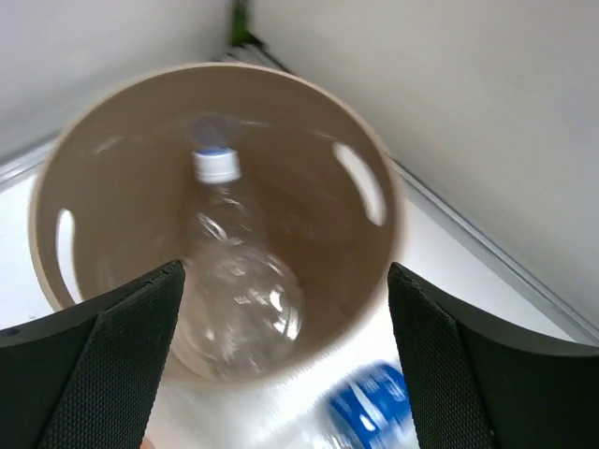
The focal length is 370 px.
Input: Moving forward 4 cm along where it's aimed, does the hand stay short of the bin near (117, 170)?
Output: yes
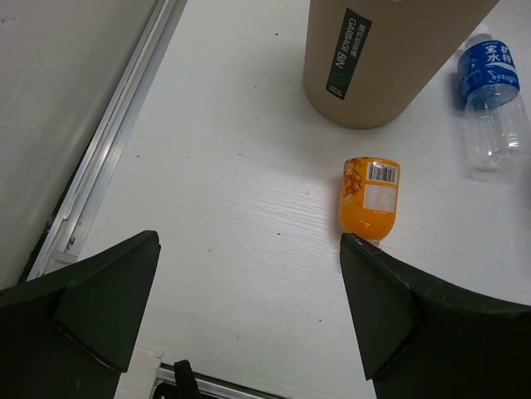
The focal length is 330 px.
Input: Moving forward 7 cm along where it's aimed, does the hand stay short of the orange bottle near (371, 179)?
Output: yes
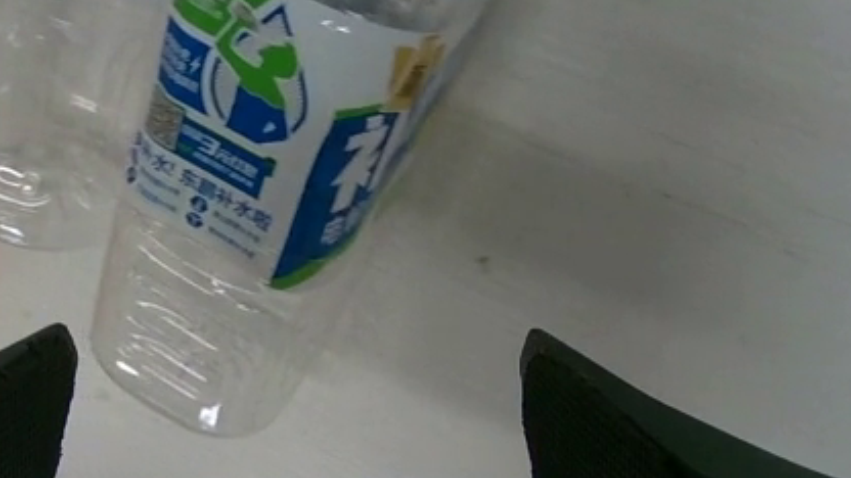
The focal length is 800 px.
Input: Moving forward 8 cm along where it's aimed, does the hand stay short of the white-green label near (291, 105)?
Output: no
